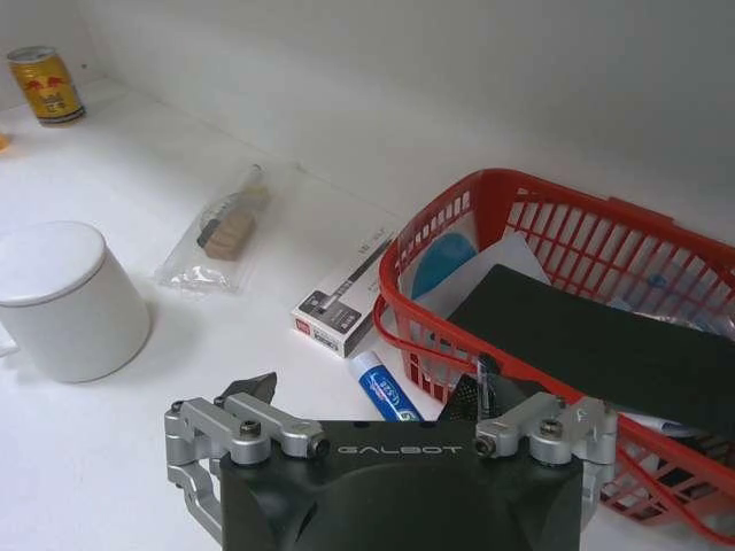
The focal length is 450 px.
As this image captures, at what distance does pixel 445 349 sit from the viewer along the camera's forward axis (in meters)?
0.280

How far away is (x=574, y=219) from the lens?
0.351 m

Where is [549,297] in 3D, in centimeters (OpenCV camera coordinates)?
(14.4, 1.4, 34.5)

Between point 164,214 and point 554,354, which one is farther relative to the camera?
point 164,214

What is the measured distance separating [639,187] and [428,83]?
0.183 metres

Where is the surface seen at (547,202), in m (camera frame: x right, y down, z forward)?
(0.147, -0.061, 0.355)

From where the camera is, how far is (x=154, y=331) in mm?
389

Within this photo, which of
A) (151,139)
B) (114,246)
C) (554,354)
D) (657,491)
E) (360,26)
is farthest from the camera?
(151,139)

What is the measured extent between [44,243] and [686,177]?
0.448 metres

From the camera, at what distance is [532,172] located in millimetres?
364

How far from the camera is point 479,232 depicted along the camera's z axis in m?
0.381

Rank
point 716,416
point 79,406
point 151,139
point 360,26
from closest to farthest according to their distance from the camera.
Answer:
point 716,416 → point 79,406 → point 360,26 → point 151,139

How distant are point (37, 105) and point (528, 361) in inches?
27.73

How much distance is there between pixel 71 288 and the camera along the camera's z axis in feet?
0.988

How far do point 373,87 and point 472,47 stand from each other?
0.108 m

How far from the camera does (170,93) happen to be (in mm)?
658

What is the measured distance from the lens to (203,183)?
540mm

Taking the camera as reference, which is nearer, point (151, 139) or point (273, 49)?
point (273, 49)

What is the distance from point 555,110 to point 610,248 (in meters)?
0.114

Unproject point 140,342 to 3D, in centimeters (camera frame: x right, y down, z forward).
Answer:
(-18.4, 5.3, 37.2)

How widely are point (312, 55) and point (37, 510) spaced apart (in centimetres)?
43.2

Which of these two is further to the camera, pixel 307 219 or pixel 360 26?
pixel 307 219

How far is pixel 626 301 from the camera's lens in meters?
0.347
